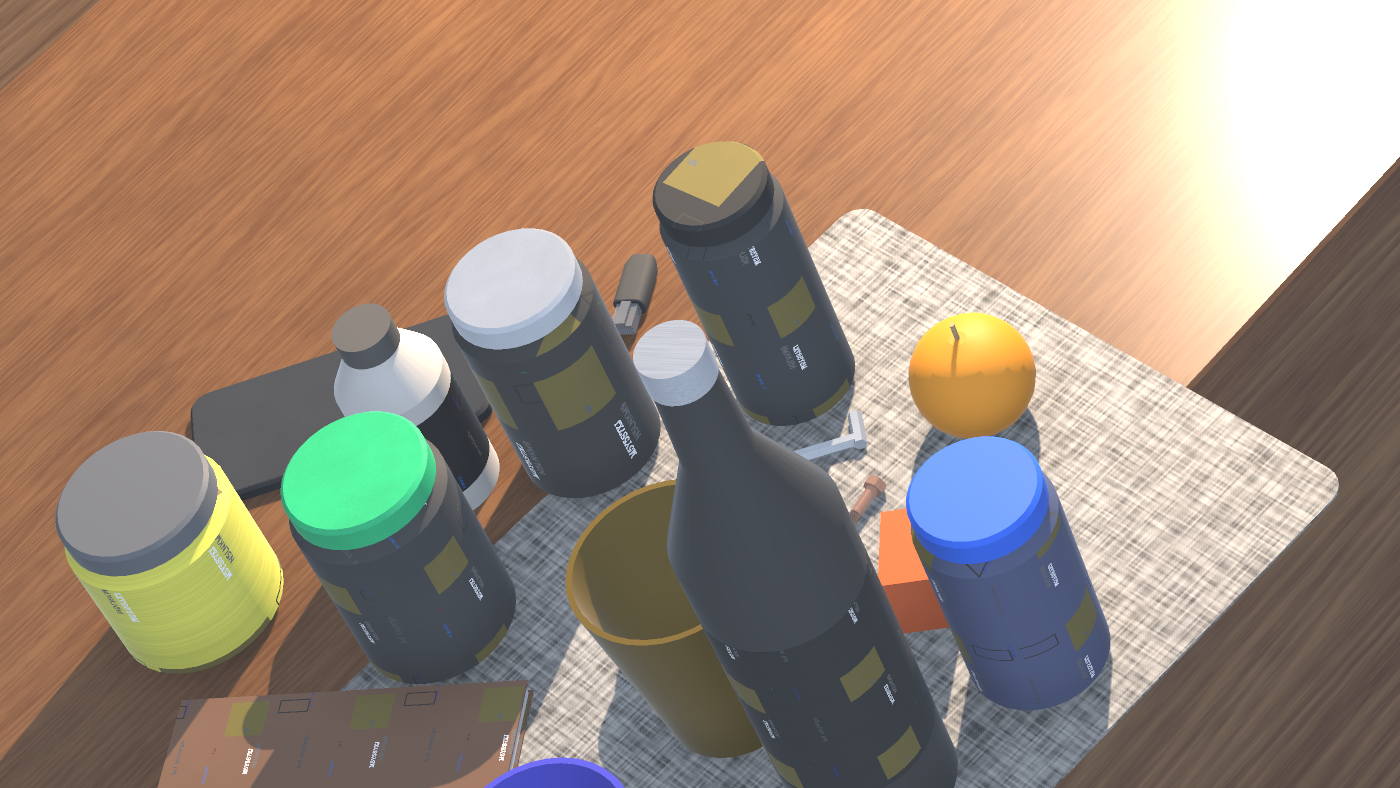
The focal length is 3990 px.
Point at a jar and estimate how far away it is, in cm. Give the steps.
Location: (168, 552)
Edge pixels: (100, 449), (236, 654)
Span in pixels = √((236 − 100)² + (654 − 449)²) = 246 px
Actual span ≈ 11.9 cm
Distance from the camera = focal length × actual span ÷ span in pixels = 3990 × 11.9 ÷ 246 = 193.0 cm
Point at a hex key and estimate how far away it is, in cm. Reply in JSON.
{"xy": [840, 442], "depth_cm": 190.4}
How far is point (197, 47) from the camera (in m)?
2.251
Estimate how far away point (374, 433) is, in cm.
183.9
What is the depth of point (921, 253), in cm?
197.5
